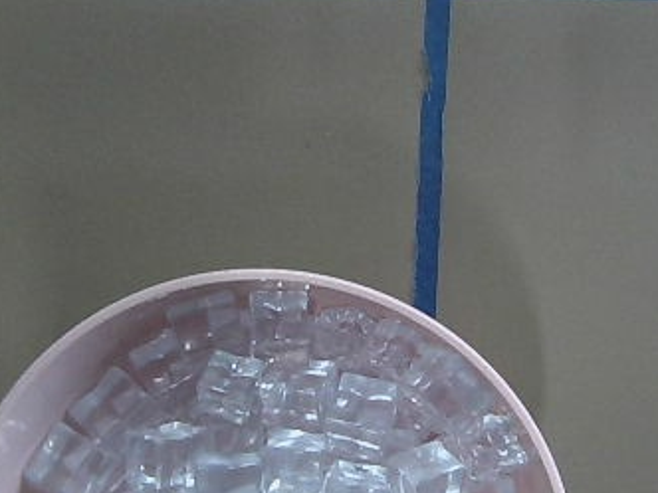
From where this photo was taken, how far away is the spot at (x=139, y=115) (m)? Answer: 0.388 m
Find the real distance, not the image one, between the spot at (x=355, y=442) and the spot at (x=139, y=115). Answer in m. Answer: 0.164 m
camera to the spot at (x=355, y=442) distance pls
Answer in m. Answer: 0.332 m
